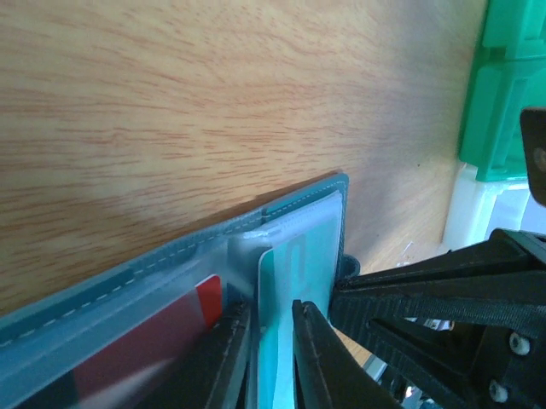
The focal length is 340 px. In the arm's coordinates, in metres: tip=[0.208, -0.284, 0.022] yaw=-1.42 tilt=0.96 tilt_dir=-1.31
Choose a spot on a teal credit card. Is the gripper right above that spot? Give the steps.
Teal credit card: at (281, 281)
Spot straight below the gripper: (263, 315)
Error right in the picture ≈ 0.010 m
Error up in the picture ≈ 0.007 m
Picture right, in the arm's axes = (cos(yaw), sin(yaw)) = (cos(-1.42), sin(-1.42)) = (0.150, -0.989)
Picture up, in the arm's axes = (-sin(yaw), cos(yaw)) = (0.989, 0.150)
Move = error right × picture right + error up × picture up = 0.010 × (0.150, -0.989) + 0.007 × (0.989, 0.150) = (0.008, -0.009) m
New position = tip + move = (0.208, -0.284) + (0.008, -0.009) = (0.216, -0.293) m
Distance to move = √(0.008² + (-0.009)²) = 0.012 m
Lined up (within 0.02 m)? 0.012 < 0.02, so yes
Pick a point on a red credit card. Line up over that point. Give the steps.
Red credit card: at (208, 293)
Spot straight below the gripper: (263, 315)
Error right in the picture ≈ -0.017 m
Error up in the picture ≈ 0.016 m
Picture right, in the arm's axes = (cos(yaw), sin(yaw)) = (cos(-1.42), sin(-1.42)) = (0.150, -0.989)
Picture up, in the arm's axes = (-sin(yaw), cos(yaw)) = (0.989, 0.150)
Move = error right × picture right + error up × picture up = -0.017 × (0.150, -0.989) + 0.016 × (0.989, 0.150) = (0.013, 0.019) m
New position = tip + move = (0.208, -0.284) + (0.013, 0.019) = (0.221, -0.265) m
Distance to move = √(0.013² + 0.019²) = 0.023 m
Lined up already (within 0.02 m)? 0.023 ≥ 0.02, so no
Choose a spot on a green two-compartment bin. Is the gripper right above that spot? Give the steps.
Green two-compartment bin: at (503, 94)
Spot straight below the gripper: (263, 315)
Error right in the picture ≈ 0.328 m
Error up in the picture ≈ 0.051 m
Picture right, in the arm's axes = (cos(yaw), sin(yaw)) = (cos(-1.42), sin(-1.42)) = (0.150, -0.989)
Picture up, in the arm's axes = (-sin(yaw), cos(yaw)) = (0.989, 0.150)
Move = error right × picture right + error up × picture up = 0.328 × (0.150, -0.989) + 0.051 × (0.989, 0.150) = (0.100, -0.317) m
New position = tip + move = (0.208, -0.284) + (0.100, -0.317) = (0.308, -0.601) m
Distance to move = √(0.100² + (-0.317)²) = 0.332 m
Lined up (within 0.02 m)? 0.332 ≥ 0.02, so no
